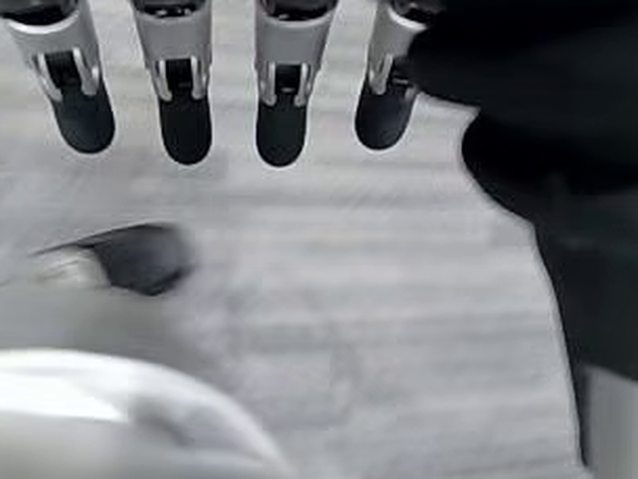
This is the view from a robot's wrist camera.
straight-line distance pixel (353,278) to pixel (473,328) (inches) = 6.3
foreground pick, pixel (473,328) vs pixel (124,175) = pixel (124,175)
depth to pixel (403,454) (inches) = 27.5
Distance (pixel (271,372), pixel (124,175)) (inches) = 9.6
